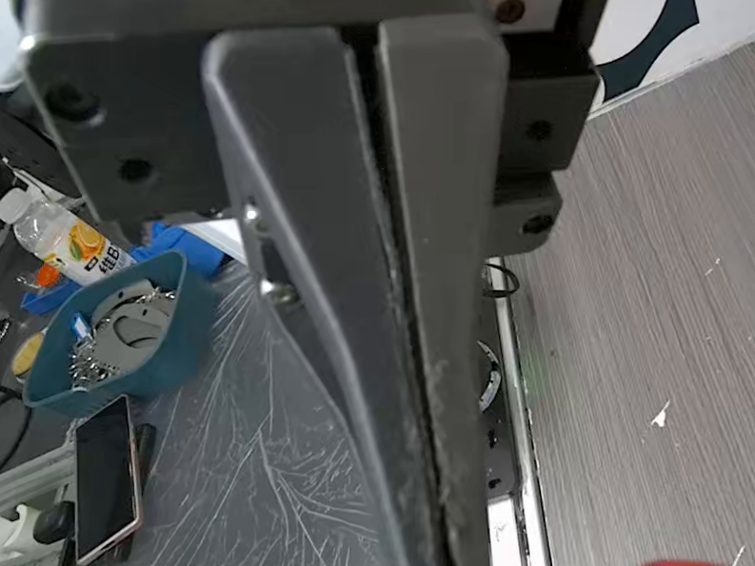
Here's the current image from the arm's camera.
Question: What's the actual width across the blue basket located at (180, 354) (mm)?
Answer: 259

Question: what depth is the phone located at (110, 497) at
(in mm)
Answer: 664

